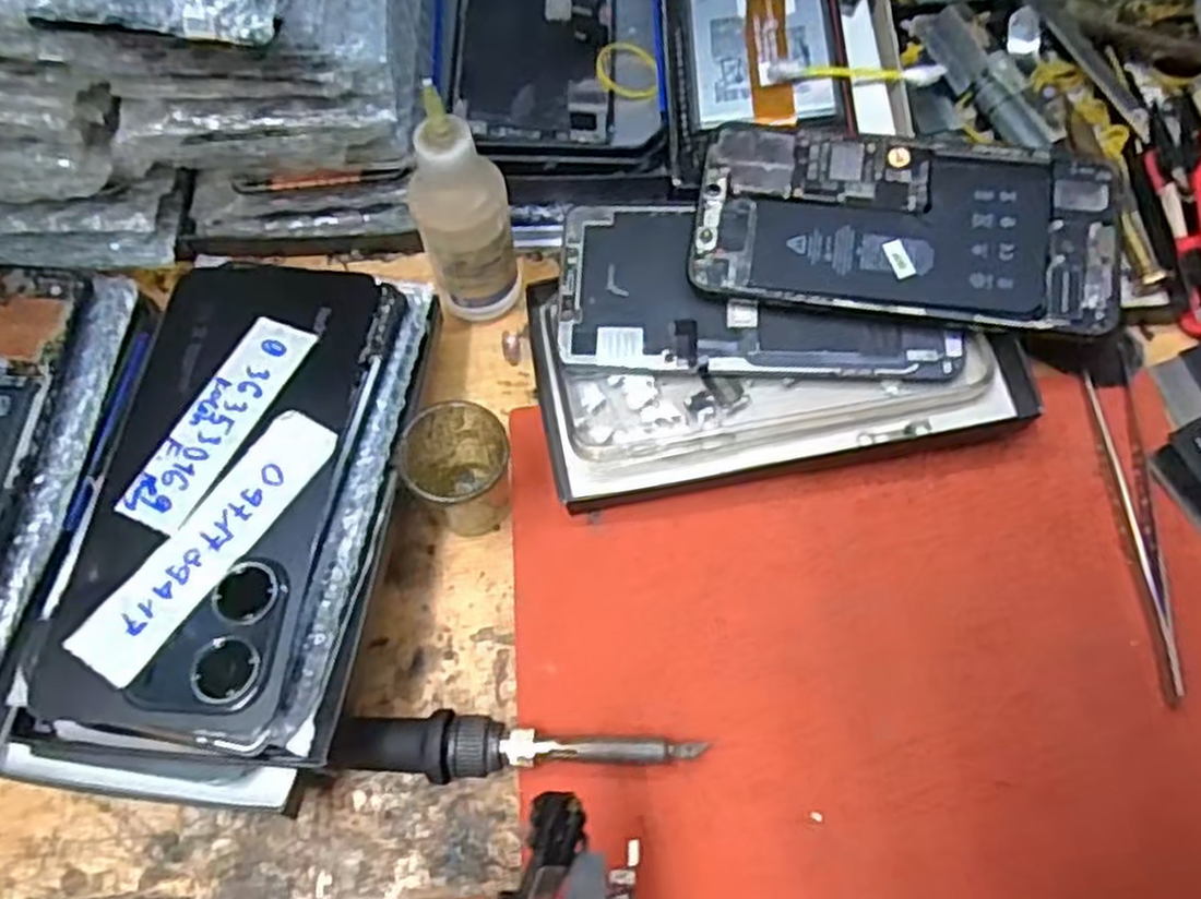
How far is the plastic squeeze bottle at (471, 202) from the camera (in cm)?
31.2
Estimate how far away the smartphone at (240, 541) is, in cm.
27.8
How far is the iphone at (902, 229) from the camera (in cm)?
32.7
